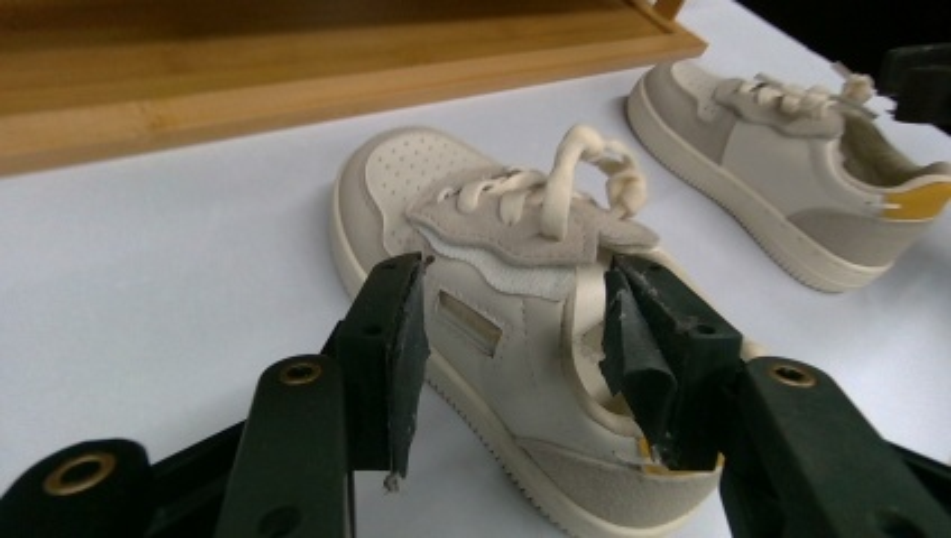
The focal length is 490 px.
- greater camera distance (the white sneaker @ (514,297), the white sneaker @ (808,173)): white sneaker @ (808,173)
